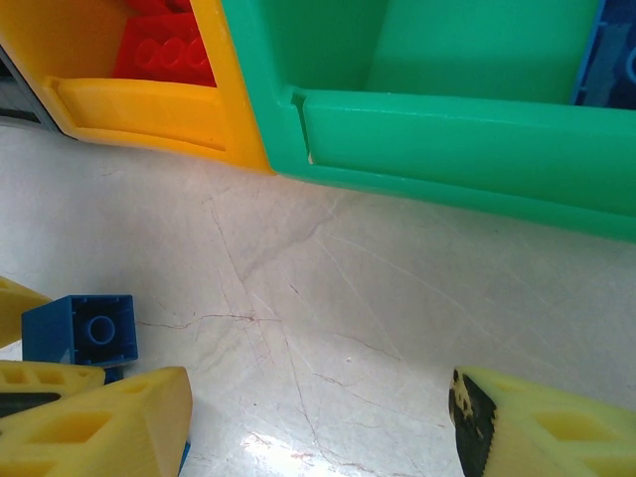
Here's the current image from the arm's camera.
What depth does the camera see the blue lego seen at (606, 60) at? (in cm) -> It's roughly 9.3 cm from the lens.
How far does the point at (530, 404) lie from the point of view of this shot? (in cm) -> The camera is 7.0 cm from the point at (530, 404).
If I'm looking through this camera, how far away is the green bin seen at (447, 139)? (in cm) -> Roughly 8.9 cm.
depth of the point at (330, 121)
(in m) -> That's 0.101 m.
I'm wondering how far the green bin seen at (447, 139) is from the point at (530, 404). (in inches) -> About 2.2 in, straight-line.
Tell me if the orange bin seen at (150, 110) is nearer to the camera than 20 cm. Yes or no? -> yes
